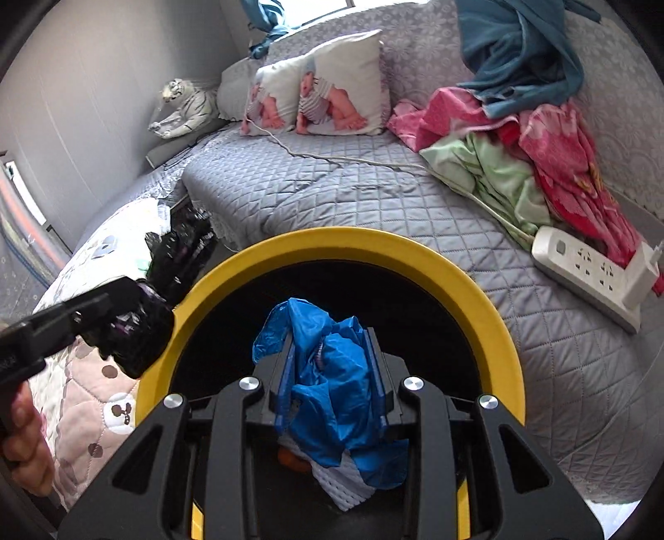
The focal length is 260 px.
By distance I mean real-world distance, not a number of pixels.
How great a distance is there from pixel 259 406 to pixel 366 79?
2.684ft

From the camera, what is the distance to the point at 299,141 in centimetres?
77.7

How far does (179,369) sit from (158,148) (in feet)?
6.650

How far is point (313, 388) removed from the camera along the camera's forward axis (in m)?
0.089

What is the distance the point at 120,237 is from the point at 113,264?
9.2 centimetres

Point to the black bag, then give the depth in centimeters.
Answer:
[165,299], 12.3 centimeters

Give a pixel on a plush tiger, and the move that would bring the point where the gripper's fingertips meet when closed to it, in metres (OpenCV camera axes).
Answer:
[183,108], offset (-1.158, -1.299, 1.311)

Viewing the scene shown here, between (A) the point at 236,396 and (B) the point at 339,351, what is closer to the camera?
(A) the point at 236,396

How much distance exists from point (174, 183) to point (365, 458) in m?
1.434

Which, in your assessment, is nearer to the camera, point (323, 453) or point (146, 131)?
point (323, 453)

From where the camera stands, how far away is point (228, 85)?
4.693ft

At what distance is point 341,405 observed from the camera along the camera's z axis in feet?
0.291

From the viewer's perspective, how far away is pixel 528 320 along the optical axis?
0.202m

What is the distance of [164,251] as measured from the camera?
0.407 ft

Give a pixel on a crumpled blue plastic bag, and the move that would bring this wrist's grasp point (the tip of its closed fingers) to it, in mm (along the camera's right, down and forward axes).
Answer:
[332, 373], offset (-1, 5, -33)

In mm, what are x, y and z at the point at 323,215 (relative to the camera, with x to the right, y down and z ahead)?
(-13, -88, 409)

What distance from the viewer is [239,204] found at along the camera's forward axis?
544 millimetres

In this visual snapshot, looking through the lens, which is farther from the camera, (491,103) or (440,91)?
(440,91)

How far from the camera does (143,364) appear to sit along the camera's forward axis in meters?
0.105

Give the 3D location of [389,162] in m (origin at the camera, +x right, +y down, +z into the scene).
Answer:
(0.123, -0.230, 0.504)
